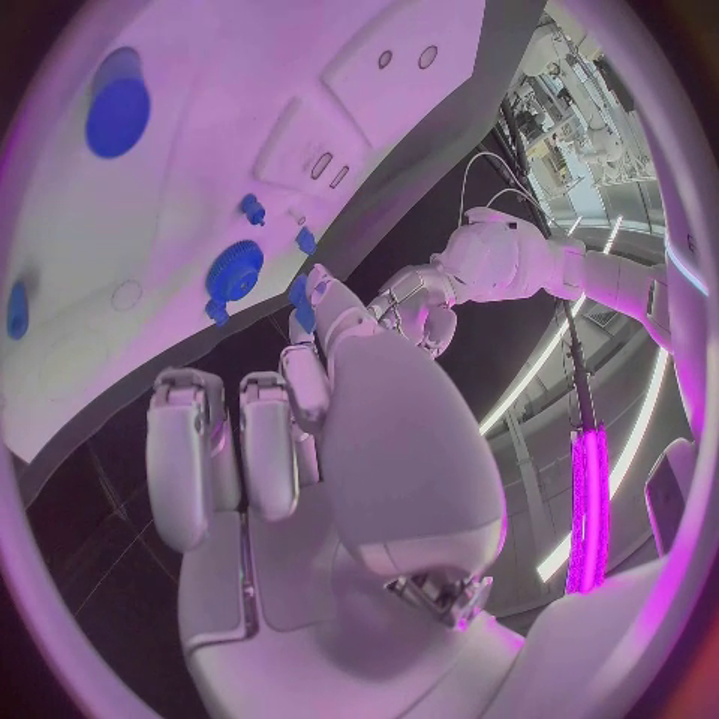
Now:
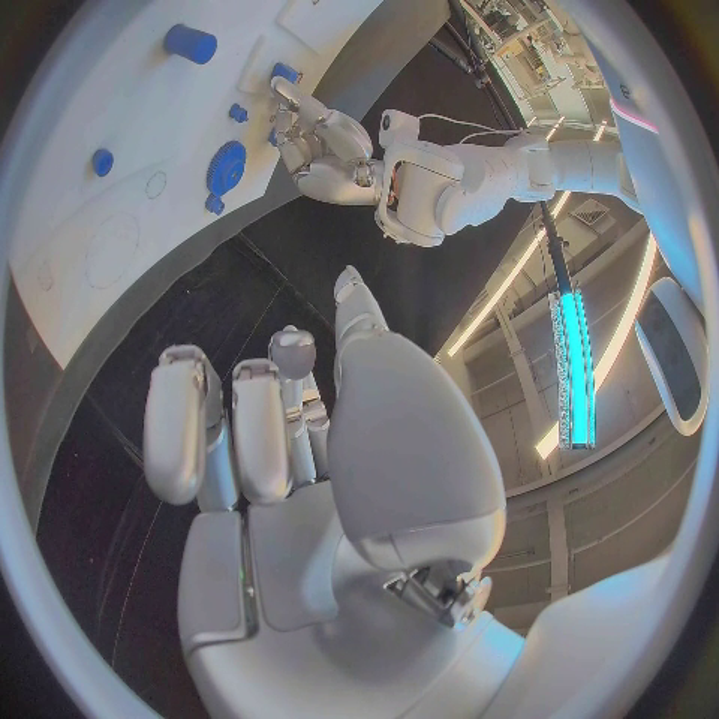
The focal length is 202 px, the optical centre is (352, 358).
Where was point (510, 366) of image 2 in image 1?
[516, 473]
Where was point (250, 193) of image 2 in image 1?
[267, 294]
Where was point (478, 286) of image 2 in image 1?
[493, 399]
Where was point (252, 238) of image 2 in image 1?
[270, 314]
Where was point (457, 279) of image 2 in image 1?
[473, 390]
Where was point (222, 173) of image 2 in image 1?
[228, 278]
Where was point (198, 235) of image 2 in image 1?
[197, 335]
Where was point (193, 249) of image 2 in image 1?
[191, 347]
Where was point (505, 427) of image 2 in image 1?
[506, 536]
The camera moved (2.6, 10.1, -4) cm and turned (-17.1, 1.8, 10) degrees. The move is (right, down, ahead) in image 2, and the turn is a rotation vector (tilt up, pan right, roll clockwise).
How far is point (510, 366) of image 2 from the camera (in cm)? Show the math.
Match in image 1: (516, 473)
Lens distortion: too large to triangulate
Depth by eye ≈ 229.4 cm
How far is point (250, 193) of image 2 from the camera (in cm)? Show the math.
Match in image 1: (267, 294)
Lens distortion: too large to triangulate
Depth by eye ≈ 29.5 cm
